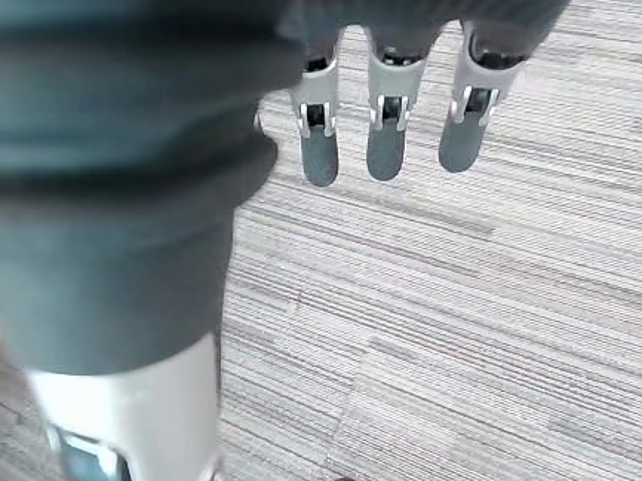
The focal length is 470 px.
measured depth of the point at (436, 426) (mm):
546
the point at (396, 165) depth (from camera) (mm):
203
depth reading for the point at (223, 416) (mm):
590
